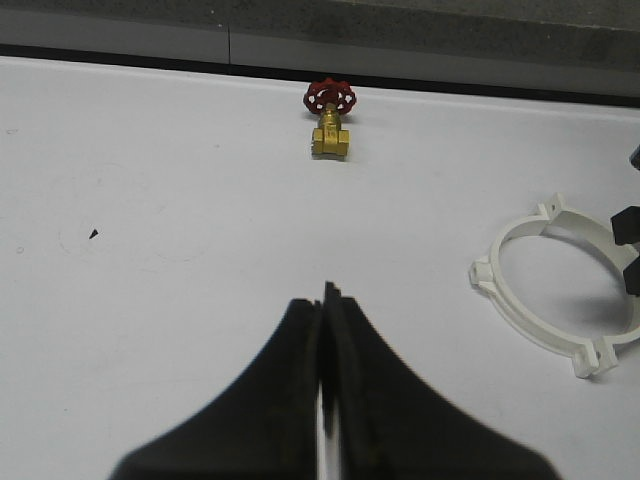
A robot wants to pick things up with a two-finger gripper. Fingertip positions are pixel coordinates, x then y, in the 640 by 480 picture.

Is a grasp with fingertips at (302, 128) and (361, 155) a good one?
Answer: Yes

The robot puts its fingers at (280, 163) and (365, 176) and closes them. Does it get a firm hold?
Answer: No

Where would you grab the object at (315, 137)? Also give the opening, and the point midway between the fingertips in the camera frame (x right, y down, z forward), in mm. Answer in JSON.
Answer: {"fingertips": [[301, 115], [363, 102]], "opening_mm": 70, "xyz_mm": [12, -109, 493]}

